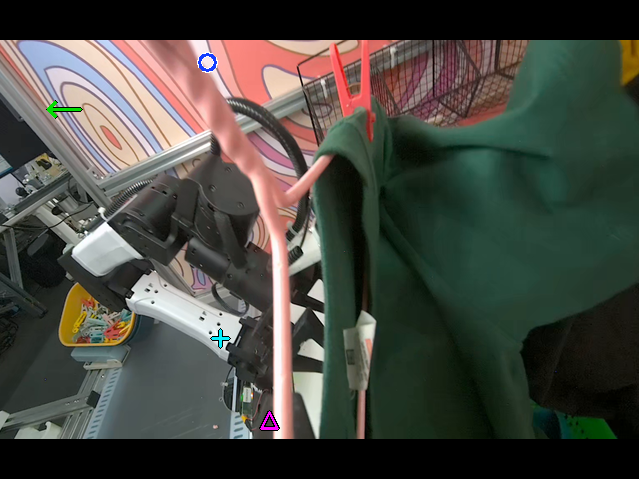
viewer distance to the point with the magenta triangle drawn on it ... 7.2 centimetres.
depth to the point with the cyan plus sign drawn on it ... 44.0 centimetres.
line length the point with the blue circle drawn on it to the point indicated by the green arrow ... 31.6 centimetres.
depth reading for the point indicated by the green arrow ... 47.8 centimetres.
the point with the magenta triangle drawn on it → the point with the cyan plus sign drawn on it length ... 41.2 centimetres.
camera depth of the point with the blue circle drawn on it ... 50.2 centimetres.
